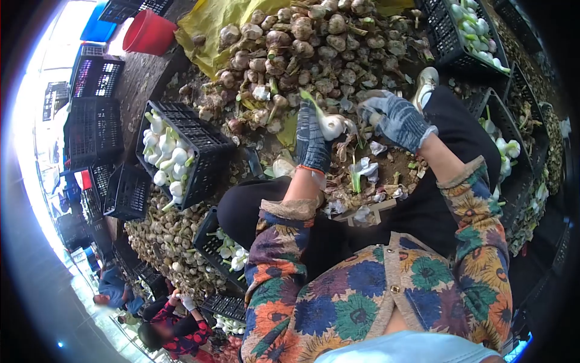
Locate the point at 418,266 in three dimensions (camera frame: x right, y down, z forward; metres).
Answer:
(0.190, 0.129, 0.208)

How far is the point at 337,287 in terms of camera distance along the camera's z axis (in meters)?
0.230

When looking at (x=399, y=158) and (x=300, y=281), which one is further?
(x=399, y=158)

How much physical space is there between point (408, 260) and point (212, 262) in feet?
2.433

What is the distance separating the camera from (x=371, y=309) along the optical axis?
179mm

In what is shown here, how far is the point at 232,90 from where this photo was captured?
649mm

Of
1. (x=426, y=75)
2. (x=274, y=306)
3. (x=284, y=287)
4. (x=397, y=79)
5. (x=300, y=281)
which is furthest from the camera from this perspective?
(x=397, y=79)

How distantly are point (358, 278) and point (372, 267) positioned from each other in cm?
3.1

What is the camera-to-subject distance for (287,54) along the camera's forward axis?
522 millimetres

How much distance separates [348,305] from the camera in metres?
0.192

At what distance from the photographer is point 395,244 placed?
32.5 cm

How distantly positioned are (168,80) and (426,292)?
1297 millimetres

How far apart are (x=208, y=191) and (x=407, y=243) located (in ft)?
2.654

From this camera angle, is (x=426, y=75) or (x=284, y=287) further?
(x=426, y=75)

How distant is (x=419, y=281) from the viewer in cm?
18.4

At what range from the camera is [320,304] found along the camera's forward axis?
210 millimetres

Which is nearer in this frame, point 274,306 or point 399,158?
point 274,306

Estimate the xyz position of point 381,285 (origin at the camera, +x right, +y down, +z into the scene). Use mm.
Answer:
(125, 147, 207)

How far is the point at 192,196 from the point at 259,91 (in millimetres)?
491

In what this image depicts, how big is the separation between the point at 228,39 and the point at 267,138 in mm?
423

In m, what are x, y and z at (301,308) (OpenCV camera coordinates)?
(0.014, 0.181, 0.216)

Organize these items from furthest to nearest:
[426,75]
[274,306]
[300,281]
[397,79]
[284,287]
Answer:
[397,79]
[426,75]
[300,281]
[284,287]
[274,306]

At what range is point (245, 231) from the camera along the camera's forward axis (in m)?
0.364
